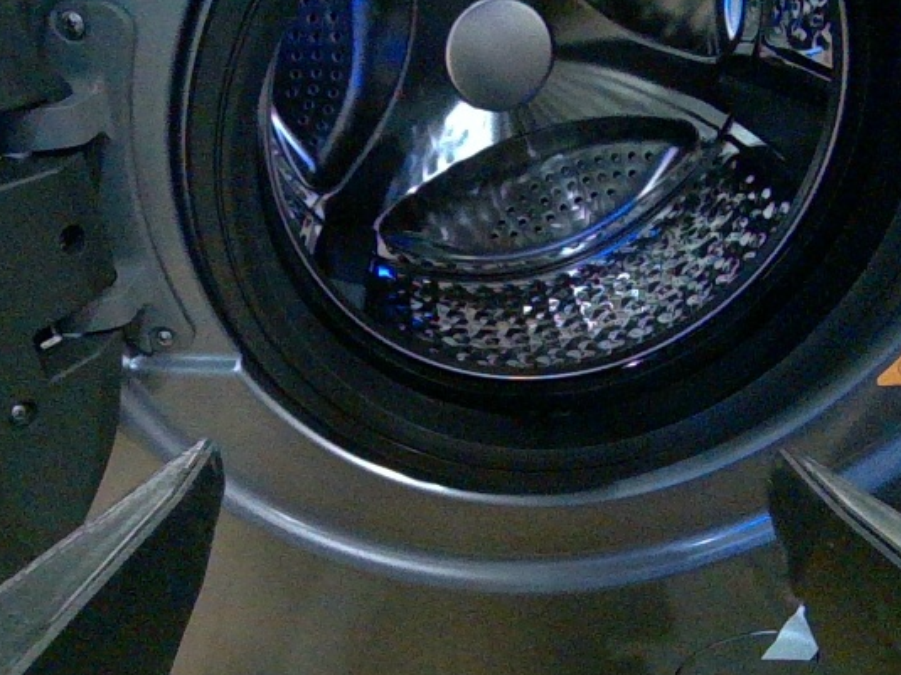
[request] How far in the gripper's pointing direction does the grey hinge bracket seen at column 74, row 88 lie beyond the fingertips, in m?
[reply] 0.205 m
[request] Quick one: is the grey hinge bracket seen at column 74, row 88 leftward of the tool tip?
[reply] yes
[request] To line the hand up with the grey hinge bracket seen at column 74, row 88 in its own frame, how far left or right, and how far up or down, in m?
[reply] left by 0.151 m, up by 0.021 m
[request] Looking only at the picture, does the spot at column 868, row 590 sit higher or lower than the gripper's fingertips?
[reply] lower
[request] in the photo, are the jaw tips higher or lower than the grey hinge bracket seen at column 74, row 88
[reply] lower
